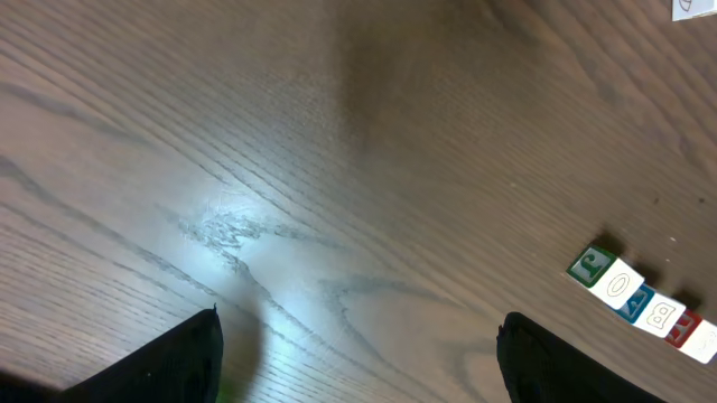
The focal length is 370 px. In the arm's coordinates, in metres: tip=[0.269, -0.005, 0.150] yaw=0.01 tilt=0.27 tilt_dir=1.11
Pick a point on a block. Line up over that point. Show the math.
Block: at (598, 270)
Where the gripper would land: (331, 200)
Error right in the picture: about 0.189 m
Error up in the picture: about -0.049 m
Picture right, in the arm's axes = (cos(yaw), sin(yaw)) = (cos(0.01), sin(0.01)) = (1.000, 0.010)
Picture up, in the arm's axes = (-sin(yaw), cos(yaw)) = (-0.010, 1.000)
Move = error right * picture right + error up * picture up = 0.189 * (1.000, 0.010) + (-0.049) * (-0.010, 1.000) = (0.189, -0.047) m
Target = tip + move = (0.269, -0.005) + (0.189, -0.047) = (0.458, -0.052) m
Distance to move = sqrt(0.189^2 + (-0.047)^2) = 0.195 m
Already lined up (within 0.02 m)? 0.195 >= 0.02, so no
